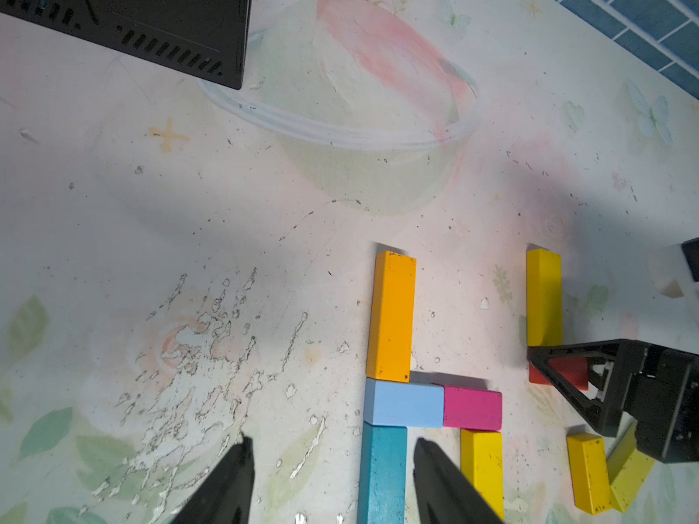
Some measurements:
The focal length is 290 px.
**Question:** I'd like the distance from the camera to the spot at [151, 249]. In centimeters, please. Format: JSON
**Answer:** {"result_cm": 17.8}

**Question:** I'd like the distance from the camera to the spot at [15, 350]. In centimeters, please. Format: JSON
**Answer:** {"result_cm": 14.5}

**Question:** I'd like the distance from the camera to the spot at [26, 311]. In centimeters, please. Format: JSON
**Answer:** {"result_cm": 15.0}

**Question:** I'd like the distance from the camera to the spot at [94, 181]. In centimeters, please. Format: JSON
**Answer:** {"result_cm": 17.3}

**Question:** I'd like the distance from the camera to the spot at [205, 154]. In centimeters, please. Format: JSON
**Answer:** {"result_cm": 20.0}

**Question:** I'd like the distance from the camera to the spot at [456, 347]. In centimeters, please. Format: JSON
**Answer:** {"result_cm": 25.5}

